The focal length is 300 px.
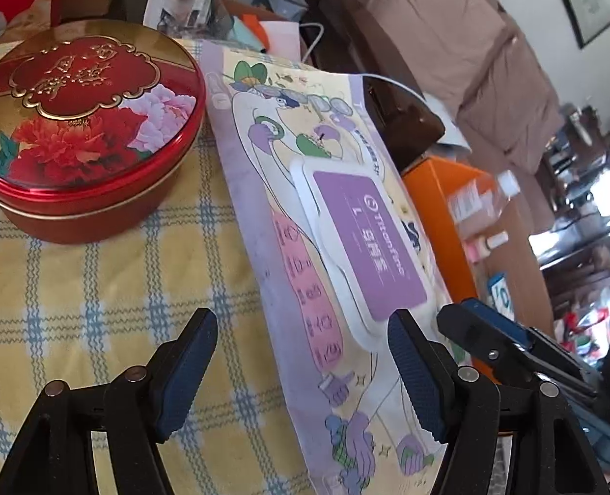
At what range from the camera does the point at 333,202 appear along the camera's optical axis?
0.508ft

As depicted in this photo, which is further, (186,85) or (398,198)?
(398,198)

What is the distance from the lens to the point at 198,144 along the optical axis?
155mm

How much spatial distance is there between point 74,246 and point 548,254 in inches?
143.13

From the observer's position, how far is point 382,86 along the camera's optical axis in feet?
1.30

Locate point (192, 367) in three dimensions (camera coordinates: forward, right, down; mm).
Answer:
(88, -36, 39)

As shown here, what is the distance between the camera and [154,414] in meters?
0.06

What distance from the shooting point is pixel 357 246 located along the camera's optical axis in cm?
14.8

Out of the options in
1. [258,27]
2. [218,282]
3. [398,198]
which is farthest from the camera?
[258,27]

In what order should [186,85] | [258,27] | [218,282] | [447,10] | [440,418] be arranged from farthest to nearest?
[447,10] > [258,27] > [218,282] > [186,85] > [440,418]

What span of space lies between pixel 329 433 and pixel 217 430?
0.05m

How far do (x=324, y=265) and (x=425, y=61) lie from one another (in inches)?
31.98

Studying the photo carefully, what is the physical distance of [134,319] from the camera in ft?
0.36

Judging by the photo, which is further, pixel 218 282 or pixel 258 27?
pixel 258 27

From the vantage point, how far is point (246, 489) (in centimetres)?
10.1

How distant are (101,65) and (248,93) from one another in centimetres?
10.3

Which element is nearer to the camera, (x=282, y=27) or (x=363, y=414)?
(x=363, y=414)

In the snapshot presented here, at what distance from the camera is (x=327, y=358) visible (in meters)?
0.12

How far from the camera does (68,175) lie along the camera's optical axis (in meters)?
0.07

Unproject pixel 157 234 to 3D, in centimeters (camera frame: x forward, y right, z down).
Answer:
(12.7, -6.7, -0.5)

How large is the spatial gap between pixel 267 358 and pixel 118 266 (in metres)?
0.08

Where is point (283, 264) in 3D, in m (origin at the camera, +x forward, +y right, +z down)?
(0.130, -0.009, 0.007)

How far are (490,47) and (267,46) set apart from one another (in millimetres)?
822
